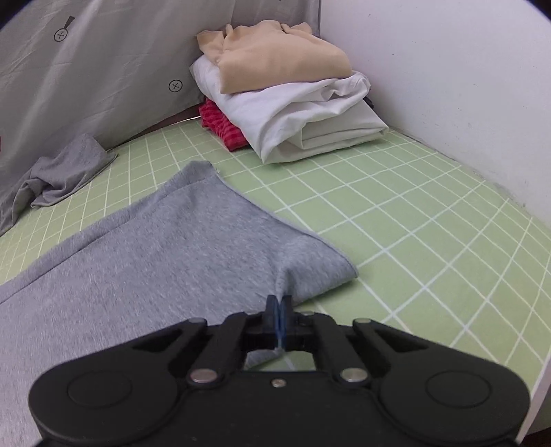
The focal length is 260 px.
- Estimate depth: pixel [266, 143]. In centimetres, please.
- Somewhere near 27.1 cm.
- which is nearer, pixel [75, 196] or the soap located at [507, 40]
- I don't see any soap in this image.
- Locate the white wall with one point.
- [464, 86]
